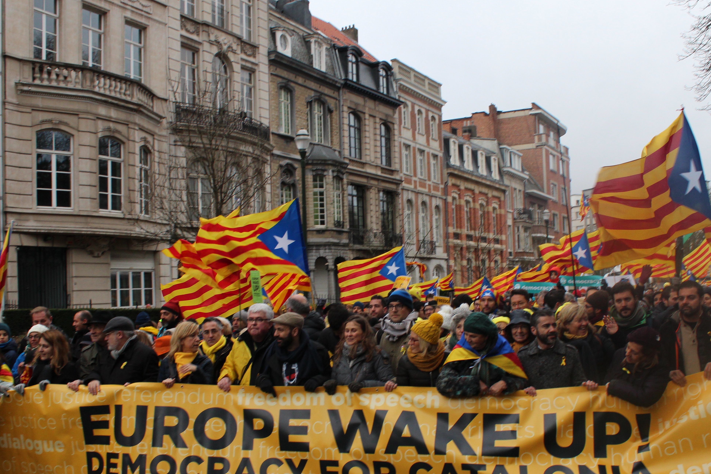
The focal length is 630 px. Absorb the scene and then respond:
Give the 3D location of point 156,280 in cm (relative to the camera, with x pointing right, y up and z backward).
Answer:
(-708, -156, -2270)

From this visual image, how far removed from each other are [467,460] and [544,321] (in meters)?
1.23

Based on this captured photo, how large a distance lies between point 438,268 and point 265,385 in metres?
38.3

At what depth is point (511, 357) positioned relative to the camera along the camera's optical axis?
4827mm

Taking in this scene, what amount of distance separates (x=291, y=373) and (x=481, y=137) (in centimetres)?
5908

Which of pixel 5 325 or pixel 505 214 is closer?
pixel 5 325

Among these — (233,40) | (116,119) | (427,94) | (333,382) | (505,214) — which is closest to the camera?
(333,382)

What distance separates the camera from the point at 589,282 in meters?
14.3

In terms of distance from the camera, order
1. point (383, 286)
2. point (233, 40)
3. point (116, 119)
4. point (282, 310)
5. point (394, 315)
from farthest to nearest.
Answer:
1. point (233, 40)
2. point (116, 119)
3. point (383, 286)
4. point (282, 310)
5. point (394, 315)

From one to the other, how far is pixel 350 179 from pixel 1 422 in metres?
30.4

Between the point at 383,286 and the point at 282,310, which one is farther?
the point at 383,286

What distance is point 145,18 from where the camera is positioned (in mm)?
23062

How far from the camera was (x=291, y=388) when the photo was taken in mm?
5080

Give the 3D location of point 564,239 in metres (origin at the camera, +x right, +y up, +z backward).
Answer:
(5.04, -0.06, -15.23)

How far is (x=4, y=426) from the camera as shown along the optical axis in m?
5.78

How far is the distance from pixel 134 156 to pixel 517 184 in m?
43.0

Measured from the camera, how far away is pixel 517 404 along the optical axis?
183 inches

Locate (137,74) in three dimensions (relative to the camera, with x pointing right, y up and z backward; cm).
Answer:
(-773, 575, -2301)

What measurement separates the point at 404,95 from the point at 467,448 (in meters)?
38.3

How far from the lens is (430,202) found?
43.3 meters

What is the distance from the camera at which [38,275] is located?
19246 mm

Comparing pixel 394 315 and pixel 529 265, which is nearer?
pixel 394 315

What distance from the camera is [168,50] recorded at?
23.8 meters
